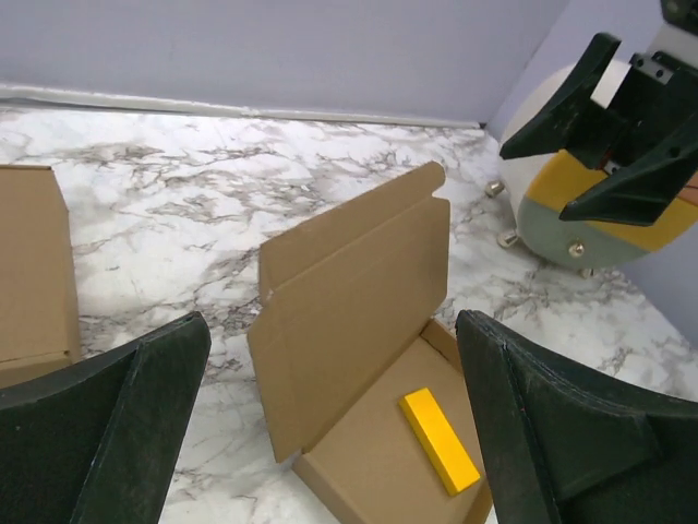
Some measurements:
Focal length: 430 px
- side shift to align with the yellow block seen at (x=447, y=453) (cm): 8.8 to the right
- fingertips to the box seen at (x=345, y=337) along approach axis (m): 0.080
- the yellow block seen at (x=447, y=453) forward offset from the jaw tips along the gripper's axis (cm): 2.9
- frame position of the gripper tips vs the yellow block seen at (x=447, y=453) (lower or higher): higher
